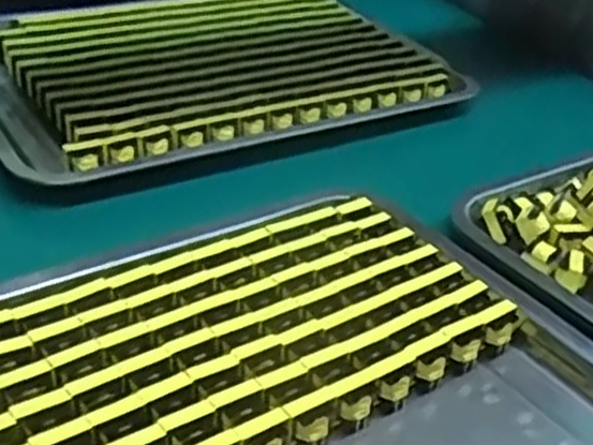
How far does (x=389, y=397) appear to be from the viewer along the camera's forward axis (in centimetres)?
38.8

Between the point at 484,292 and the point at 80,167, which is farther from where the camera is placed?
the point at 80,167

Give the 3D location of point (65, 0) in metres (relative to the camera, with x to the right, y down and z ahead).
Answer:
(-0.231, -0.223, 0.849)

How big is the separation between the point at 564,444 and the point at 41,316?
10.32 inches

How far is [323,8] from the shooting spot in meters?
0.818

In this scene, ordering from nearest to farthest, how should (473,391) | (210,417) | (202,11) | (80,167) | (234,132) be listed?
(210,417) < (473,391) < (80,167) < (234,132) < (202,11)

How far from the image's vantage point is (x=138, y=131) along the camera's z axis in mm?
568

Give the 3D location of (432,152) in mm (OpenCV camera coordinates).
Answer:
(114, -58, 678)

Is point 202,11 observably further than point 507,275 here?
Yes

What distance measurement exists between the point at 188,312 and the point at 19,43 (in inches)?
14.13

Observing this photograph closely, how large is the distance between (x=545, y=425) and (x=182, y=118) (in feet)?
1.108

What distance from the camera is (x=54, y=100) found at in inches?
23.92

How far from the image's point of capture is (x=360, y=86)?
0.660 metres

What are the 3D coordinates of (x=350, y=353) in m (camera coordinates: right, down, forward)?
(0.026, 0.064, 0.397)

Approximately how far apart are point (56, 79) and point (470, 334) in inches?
15.14

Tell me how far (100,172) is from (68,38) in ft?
0.668

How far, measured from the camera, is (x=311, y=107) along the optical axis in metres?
0.628

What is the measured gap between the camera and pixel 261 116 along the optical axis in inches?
24.01

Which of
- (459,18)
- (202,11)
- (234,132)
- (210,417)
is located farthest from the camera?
(459,18)

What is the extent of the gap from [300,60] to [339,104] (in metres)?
0.094

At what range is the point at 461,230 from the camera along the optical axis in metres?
0.506

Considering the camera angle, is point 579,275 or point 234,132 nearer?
point 579,275

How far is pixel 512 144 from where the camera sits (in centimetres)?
69.8
